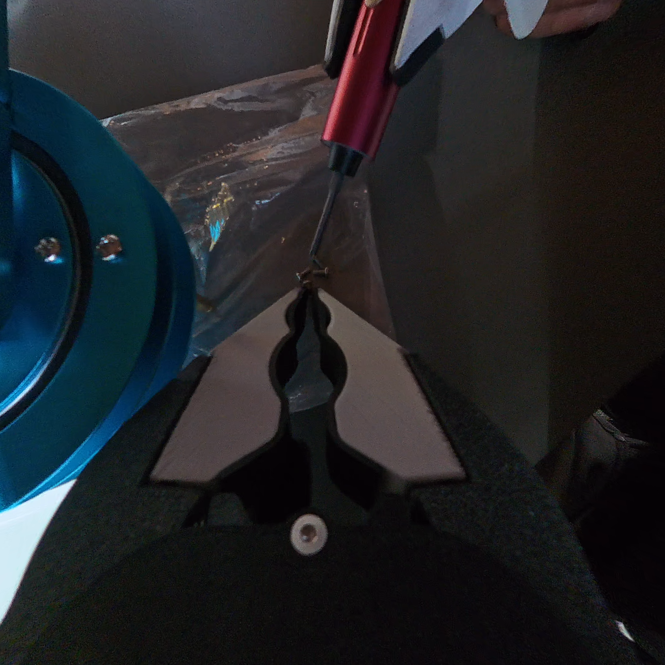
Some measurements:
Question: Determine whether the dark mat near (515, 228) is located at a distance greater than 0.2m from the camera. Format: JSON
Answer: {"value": false}

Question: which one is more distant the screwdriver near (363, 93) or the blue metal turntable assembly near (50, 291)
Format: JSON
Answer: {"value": "screwdriver"}

